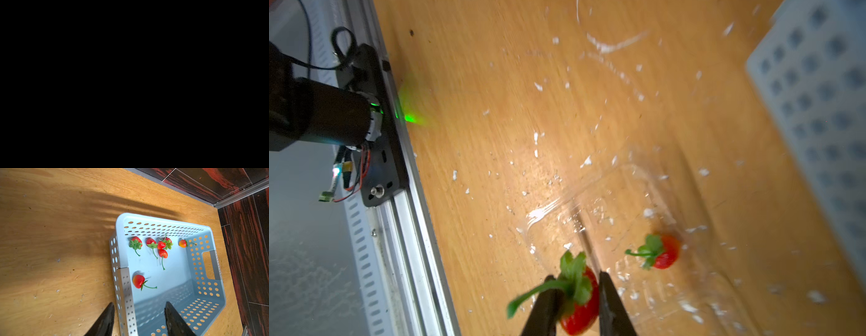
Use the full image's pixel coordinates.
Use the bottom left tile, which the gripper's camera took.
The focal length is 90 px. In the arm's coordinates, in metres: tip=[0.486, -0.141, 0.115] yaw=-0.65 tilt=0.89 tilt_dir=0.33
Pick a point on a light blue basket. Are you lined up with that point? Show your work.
Light blue basket: pixel (125, 284)
Going straight down, the gripper lands at: (127, 301)
Error right in the picture ~ -0.004 m
Error up in the picture ~ 0.018 m
Picture right, in the arm's axes = (cos(yaw), sin(yaw)) = (cos(-0.65), sin(-0.65)) = (0.796, -0.605)
Picture up, in the arm's axes = (-sin(yaw), cos(yaw)) = (0.605, 0.796)
Move = error right * picture right + error up * picture up = -0.004 * (0.796, -0.605) + 0.018 * (0.605, 0.796) = (0.008, 0.017) m
Goal = tip + move = (0.486, -0.141) + (0.008, 0.017) = (0.494, -0.124) m
Distance to move = sqrt(0.008**2 + 0.017**2) = 0.019 m
Lined up (within 0.02 m)? 0.019 < 0.02, so yes
